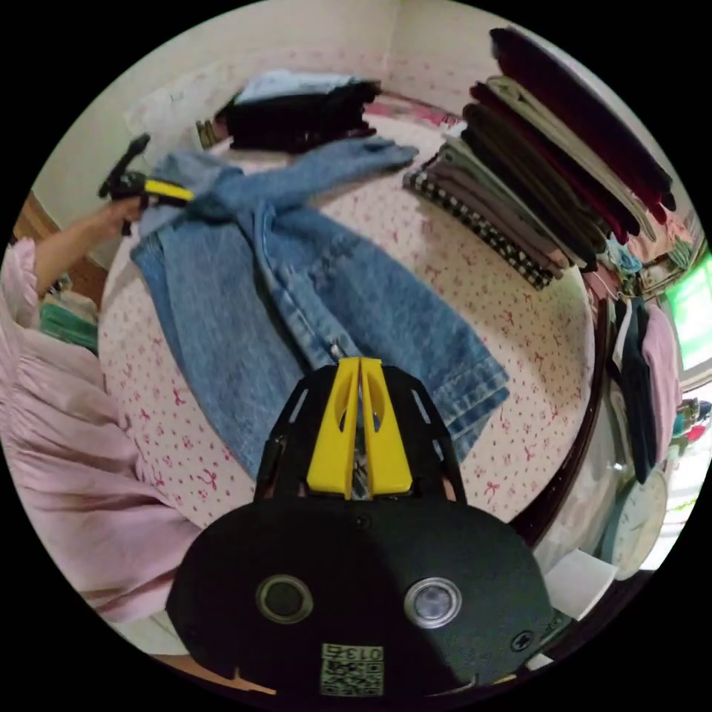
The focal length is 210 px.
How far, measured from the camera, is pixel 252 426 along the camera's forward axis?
0.23 meters

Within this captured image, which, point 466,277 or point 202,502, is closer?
point 202,502

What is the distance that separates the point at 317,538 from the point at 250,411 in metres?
0.23

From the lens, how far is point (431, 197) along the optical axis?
392mm

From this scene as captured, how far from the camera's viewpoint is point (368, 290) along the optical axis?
10.75 inches

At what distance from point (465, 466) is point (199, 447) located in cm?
42.6

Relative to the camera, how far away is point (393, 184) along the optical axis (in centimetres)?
41.3

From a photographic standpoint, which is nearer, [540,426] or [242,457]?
[242,457]

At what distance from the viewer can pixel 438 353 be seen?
10.64 inches

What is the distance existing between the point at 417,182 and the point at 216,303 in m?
0.51

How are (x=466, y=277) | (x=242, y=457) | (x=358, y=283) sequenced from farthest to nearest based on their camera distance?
1. (x=466, y=277)
2. (x=358, y=283)
3. (x=242, y=457)

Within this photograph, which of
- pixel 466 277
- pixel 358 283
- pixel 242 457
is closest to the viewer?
pixel 242 457

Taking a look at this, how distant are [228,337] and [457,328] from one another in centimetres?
32.1

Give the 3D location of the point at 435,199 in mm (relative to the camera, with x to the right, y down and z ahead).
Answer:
(189, -393, 389)

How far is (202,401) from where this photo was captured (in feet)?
0.76

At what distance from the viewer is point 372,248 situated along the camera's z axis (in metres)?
0.29

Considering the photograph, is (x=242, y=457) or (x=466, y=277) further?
(x=466, y=277)

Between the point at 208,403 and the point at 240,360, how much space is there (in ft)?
0.24

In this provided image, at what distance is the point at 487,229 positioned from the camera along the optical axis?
367 millimetres

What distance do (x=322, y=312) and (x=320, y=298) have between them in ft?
0.10

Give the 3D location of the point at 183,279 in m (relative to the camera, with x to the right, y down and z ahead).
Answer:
(-0.303, -0.145, 0.270)

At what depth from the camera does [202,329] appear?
256 mm

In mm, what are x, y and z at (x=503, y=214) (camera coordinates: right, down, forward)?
(317, -321, 316)
